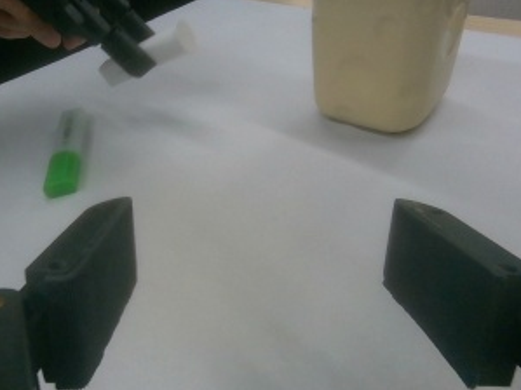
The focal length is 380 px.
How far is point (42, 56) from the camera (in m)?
0.524
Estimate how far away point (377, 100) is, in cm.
25.9
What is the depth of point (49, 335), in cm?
6.6
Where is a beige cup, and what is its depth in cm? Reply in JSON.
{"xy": [387, 26], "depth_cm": 22.5}
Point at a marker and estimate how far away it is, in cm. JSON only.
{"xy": [65, 161], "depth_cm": 30.0}
